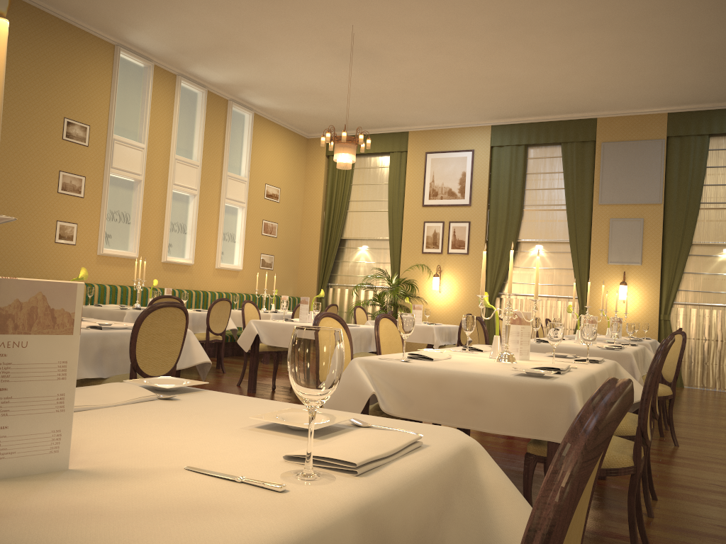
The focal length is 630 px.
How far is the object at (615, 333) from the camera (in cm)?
582.5
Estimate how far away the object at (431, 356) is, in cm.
323.8
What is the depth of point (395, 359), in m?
2.988
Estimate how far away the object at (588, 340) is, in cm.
363.9
